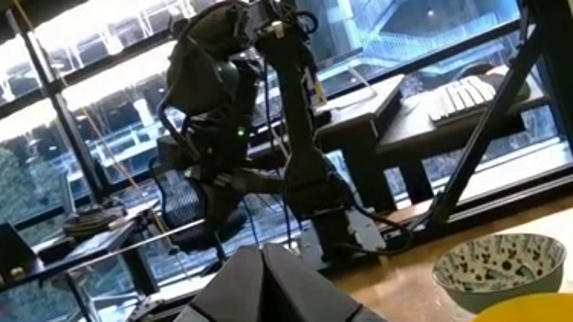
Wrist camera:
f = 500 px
how far away is the spot at pixel (433,58) from the camera in this shot
Give it in mm.
3084 millimeters, roughly.

What's the 3D distance the spot at pixel (133,8) to the spot at pixel (471,141), in mm?
That's roughly 2754 millimeters.

Could you work out the distance between the spot at pixel (540,287) and the spot at pixel (289,313), in mm?
I get 477 millimeters.

Which of the spot at pixel (540,287) or the spot at pixel (471,141) is the shorter distance from the camera?
The spot at pixel (540,287) is closer.

distance camera the spot at pixel (419,296)
Give it in mm.
620 millimeters from the camera.

